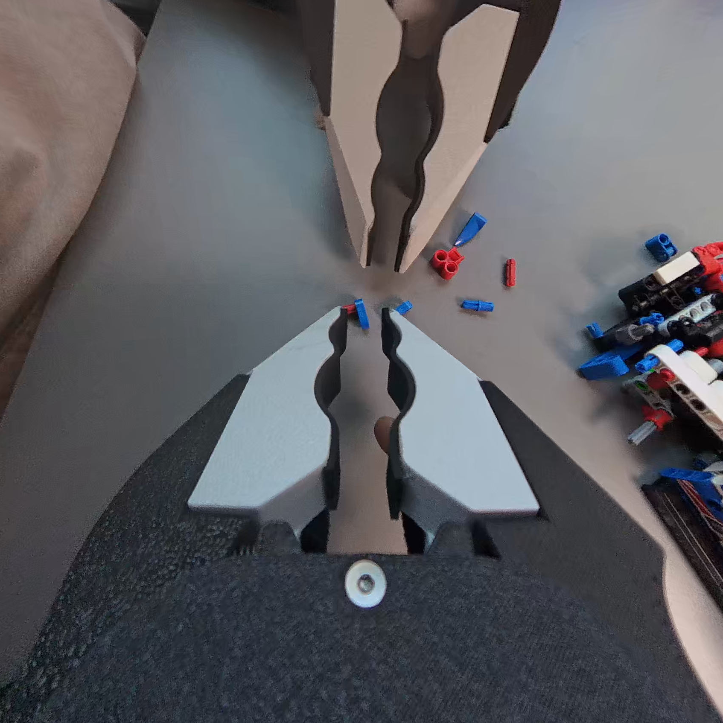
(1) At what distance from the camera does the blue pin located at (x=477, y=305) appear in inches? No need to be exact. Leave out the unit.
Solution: 7
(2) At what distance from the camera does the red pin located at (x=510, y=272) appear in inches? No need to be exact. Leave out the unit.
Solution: 7
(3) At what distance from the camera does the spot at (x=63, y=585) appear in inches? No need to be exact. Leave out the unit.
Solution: 6
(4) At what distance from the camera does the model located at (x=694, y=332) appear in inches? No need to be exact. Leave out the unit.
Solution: 6
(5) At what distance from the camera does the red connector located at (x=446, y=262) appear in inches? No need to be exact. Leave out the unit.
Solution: 7
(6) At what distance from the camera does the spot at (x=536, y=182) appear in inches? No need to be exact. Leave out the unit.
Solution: 8
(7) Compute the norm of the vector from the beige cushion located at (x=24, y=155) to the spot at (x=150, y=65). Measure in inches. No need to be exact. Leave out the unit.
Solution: 4
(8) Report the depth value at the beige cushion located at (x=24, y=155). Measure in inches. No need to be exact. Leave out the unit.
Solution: 6
